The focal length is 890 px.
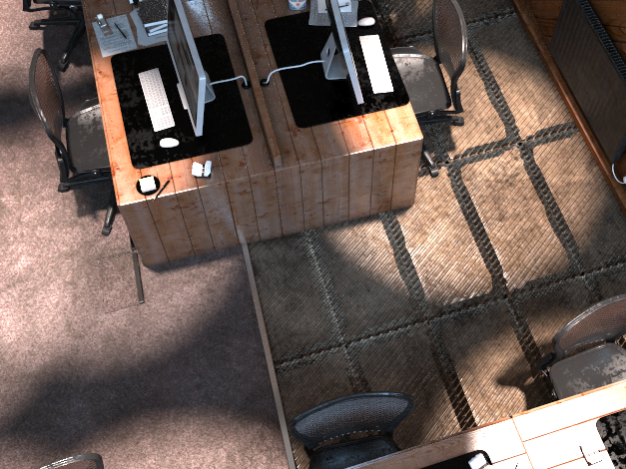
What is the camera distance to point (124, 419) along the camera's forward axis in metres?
5.03

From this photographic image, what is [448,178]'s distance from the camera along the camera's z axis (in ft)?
18.9

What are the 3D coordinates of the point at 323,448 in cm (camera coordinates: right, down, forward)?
(6, 108, 446)

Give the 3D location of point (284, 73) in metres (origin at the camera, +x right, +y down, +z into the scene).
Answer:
(-0.17, -0.95, 5.27)

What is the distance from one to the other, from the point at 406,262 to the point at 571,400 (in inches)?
60.8

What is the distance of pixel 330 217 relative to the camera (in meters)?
5.53

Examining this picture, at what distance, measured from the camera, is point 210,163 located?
492 cm

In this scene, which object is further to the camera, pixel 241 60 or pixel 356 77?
pixel 241 60

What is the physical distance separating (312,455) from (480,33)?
344 cm

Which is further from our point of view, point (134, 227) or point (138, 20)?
point (138, 20)

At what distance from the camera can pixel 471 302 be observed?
533cm

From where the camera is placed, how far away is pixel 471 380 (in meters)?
5.09

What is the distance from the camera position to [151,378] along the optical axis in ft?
16.9

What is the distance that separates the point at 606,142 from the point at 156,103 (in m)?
2.78

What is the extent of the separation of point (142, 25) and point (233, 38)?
0.57 m

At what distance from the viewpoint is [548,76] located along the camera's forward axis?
616 cm

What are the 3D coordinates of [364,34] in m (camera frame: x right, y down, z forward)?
(0.32, -1.22, 5.40)

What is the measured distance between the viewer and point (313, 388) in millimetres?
5095

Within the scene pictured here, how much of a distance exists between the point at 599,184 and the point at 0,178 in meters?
3.89

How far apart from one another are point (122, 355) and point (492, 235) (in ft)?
7.79

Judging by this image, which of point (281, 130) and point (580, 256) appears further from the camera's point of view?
point (580, 256)
